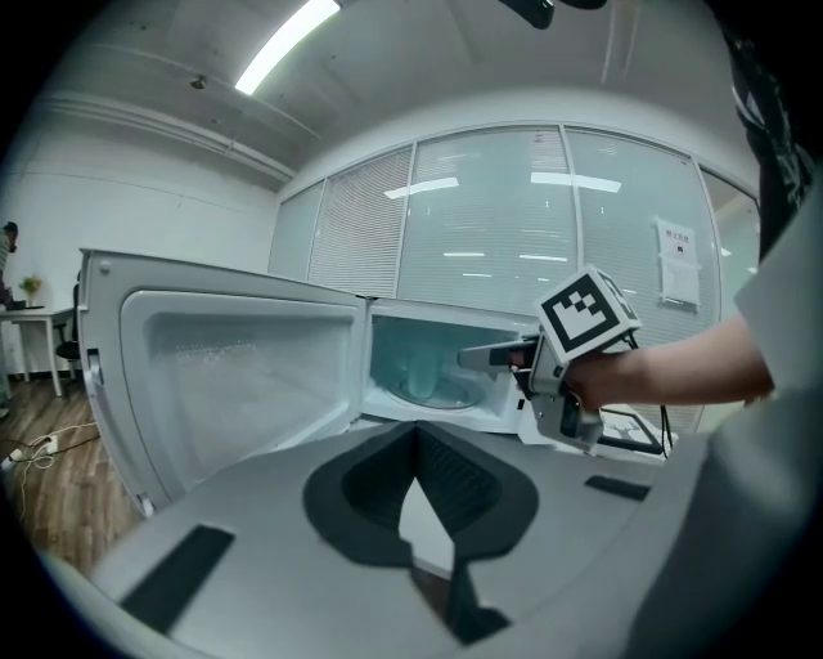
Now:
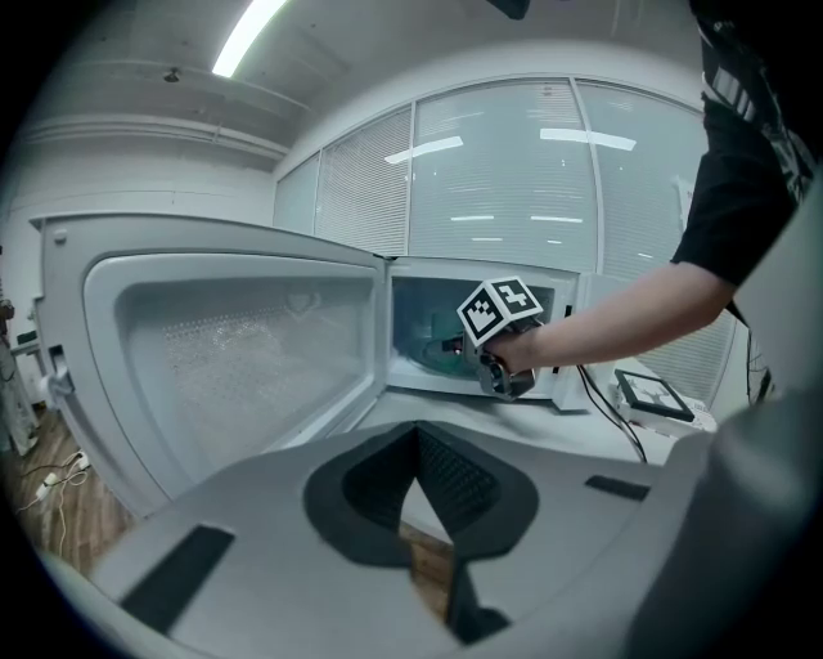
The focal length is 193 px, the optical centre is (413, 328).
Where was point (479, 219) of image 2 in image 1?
[466, 257]
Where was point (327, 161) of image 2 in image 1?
[330, 190]
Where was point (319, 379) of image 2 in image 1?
[299, 401]
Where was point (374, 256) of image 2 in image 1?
[357, 297]
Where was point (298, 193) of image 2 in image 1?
[301, 216]
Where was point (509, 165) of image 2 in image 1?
[498, 207]
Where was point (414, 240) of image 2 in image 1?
[405, 271]
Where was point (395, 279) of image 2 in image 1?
[375, 317]
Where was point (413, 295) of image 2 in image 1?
[392, 331]
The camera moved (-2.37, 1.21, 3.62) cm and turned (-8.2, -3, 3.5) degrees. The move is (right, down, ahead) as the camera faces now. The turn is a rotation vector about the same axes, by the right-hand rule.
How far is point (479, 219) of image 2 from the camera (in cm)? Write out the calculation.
Same point in image 1: (466, 257)
Lens distortion: too large to triangulate
Depth by eye ≈ 95.0 cm
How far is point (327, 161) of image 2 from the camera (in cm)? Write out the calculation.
Same point in image 1: (330, 190)
Lens distortion: too large to triangulate
Depth by eye ≈ 141.4 cm
